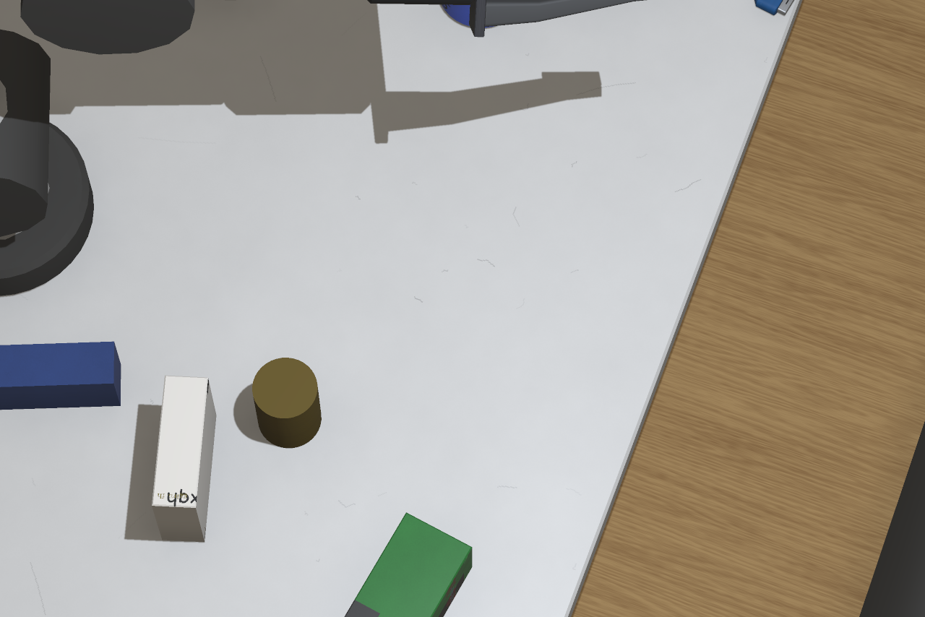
- distance camera to the cylinder seen at (287,402): 1.82m
- depth at the point at (840,32): 2.68m
- the point at (240,183) distance to camera: 1.93m
- the point at (173,394) camera depth: 1.80m
